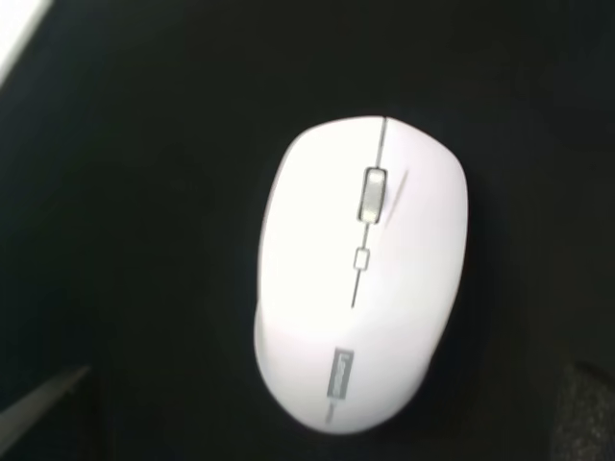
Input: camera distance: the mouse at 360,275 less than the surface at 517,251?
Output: Yep.
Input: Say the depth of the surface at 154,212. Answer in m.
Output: It's 0.20 metres away.
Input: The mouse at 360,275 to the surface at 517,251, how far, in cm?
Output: Looks like 6 centimetres.
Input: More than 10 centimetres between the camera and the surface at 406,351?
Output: Yep.
